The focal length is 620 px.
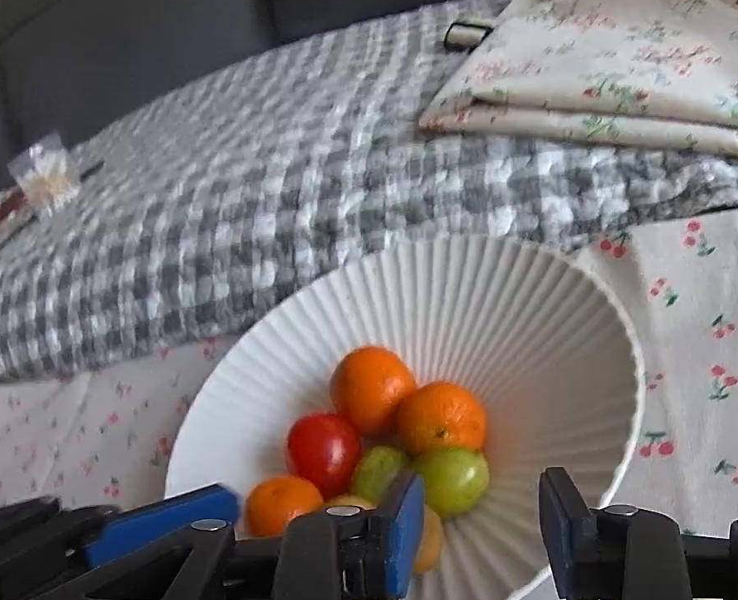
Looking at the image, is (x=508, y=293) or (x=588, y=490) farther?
(x=508, y=293)

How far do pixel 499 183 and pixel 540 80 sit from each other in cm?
7.3

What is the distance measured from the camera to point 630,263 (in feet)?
0.923

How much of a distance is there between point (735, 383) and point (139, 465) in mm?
330

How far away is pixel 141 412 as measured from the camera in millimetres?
393

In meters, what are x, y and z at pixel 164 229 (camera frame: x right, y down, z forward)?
(-0.156, -0.054, 0.448)

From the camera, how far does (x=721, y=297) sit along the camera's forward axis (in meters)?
0.256

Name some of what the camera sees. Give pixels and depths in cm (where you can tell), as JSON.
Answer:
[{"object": "small bag", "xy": [40, 173], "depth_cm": 63.0}, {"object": "kiwi", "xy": [427, 542]}, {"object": "white ribbed bowl", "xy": [548, 309], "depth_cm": 26.3}]

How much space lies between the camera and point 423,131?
15.79 inches

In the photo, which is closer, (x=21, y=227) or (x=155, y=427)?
(x=155, y=427)

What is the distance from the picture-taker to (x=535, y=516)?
196mm

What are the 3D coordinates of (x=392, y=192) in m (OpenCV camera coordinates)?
(0.014, -0.066, 0.374)

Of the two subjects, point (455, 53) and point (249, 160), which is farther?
point (455, 53)

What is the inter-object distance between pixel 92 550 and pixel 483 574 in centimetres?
12.8

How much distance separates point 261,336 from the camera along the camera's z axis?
331 millimetres

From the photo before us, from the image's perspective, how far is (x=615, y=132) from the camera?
32.0 cm

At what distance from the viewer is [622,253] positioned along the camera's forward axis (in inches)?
11.24

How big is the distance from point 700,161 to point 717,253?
6.0cm
